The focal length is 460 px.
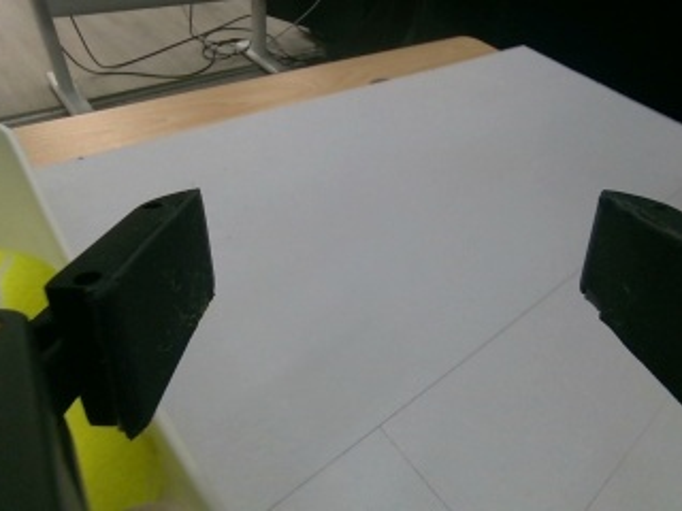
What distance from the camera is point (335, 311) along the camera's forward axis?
285 mm

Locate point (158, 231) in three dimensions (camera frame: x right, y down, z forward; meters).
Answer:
(-0.031, -0.004, 0.081)

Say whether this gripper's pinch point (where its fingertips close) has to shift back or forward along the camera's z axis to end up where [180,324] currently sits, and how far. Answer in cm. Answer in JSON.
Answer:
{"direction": "back", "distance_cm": 1.9}

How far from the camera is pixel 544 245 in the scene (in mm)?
352

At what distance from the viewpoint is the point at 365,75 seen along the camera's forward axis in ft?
1.906

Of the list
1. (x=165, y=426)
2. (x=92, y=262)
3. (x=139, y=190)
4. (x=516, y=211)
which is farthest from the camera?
(x=516, y=211)

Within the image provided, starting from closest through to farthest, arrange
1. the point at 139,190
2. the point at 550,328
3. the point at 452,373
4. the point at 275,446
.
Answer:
the point at 275,446
the point at 452,373
the point at 550,328
the point at 139,190

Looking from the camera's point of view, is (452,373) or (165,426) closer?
(165,426)

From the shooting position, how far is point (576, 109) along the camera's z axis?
53.2 centimetres

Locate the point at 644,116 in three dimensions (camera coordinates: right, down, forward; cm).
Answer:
(37.1, -17.1, 54.0)

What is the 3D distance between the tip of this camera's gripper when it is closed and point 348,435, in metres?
0.154

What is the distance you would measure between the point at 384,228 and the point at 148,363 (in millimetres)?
277

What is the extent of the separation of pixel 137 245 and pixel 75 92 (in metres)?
1.904

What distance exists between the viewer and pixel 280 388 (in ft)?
0.802

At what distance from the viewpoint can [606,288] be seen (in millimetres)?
90

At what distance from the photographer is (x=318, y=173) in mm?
385

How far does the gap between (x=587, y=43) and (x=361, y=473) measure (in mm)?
1282

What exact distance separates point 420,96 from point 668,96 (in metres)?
0.769

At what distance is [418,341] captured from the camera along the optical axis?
27.5cm

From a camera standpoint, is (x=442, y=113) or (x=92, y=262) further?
(x=442, y=113)

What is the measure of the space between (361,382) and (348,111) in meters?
0.302

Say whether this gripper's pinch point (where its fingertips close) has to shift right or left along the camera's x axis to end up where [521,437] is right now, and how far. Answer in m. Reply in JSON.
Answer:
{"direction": "right", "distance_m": 0.084}

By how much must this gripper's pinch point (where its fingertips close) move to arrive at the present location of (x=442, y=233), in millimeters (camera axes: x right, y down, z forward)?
(66, -12, 240)

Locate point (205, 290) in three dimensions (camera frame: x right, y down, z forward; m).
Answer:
(-0.028, 0.007, 0.099)

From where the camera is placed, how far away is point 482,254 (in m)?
0.336

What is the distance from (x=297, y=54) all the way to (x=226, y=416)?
7.268ft

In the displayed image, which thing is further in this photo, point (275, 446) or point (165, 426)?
point (275, 446)
